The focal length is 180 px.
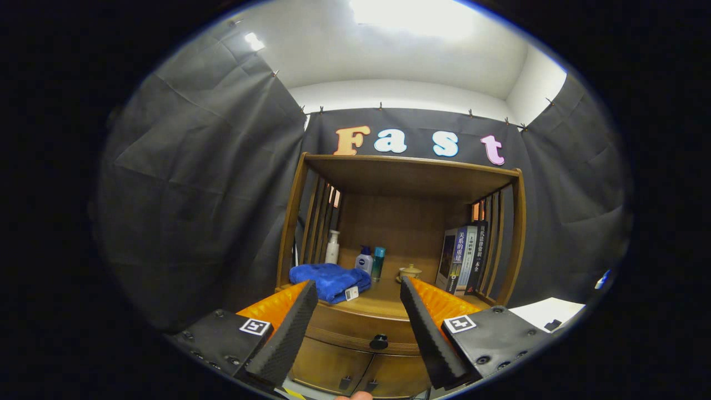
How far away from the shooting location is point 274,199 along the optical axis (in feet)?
3.622

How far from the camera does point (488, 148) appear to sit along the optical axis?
1158 mm

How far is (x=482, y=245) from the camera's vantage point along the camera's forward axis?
45.9 cm

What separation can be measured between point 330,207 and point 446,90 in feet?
7.380

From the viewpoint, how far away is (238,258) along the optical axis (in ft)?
2.563

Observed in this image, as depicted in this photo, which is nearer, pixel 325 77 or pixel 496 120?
pixel 496 120

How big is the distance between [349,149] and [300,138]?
0.436 metres

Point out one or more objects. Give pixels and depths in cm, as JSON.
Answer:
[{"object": "dark blue pump bottle", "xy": [364, 260], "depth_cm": 63.3}, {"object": "countertop", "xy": [383, 304], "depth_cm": 39.2}, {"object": "white bottle", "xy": [333, 246], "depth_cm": 64.5}, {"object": "folded blue towel", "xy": [328, 281], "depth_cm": 37.6}, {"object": "small lidded pot", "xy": [410, 271], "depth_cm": 57.4}]

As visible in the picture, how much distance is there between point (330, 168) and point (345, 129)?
43.78 inches

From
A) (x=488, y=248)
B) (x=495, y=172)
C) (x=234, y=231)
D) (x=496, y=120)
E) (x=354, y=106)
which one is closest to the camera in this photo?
(x=495, y=172)

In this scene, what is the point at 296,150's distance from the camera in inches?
52.12

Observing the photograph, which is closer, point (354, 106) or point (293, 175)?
point (293, 175)

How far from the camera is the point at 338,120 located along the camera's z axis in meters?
1.466

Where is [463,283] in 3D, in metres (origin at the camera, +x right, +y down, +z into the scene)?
(0.316, 0.267, 0.447)

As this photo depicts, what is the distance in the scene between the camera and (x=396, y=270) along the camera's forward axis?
67.6 centimetres

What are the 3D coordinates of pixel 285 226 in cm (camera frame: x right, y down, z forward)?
(-17.5, 5.3, 40.0)

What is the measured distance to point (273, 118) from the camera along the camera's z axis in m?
1.027

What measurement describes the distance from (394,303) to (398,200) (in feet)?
1.532
